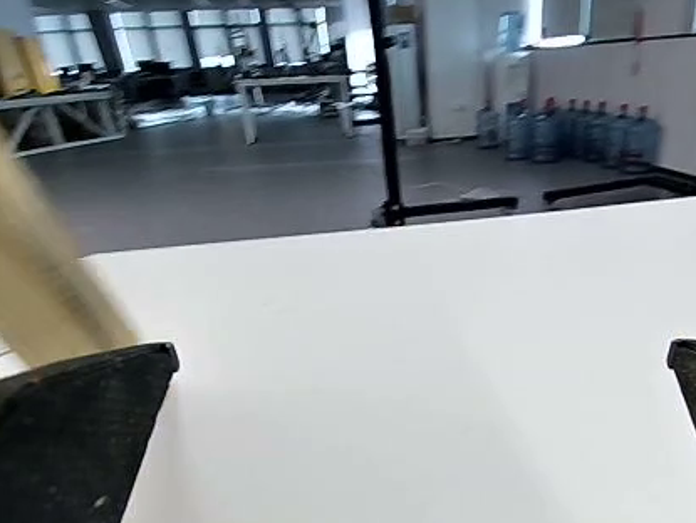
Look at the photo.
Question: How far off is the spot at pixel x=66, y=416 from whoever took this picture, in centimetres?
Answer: Approximately 7.5 centimetres

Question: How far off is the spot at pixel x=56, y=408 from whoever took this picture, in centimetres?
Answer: Approximately 7.4 centimetres

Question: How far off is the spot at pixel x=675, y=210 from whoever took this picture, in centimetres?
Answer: Approximately 39.4 centimetres

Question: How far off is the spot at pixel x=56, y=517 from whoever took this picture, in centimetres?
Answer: Approximately 7.1 centimetres

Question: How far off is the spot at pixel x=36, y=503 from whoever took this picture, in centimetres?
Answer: Approximately 6.9 centimetres

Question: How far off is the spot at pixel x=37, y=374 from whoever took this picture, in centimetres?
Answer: Approximately 7.5 centimetres

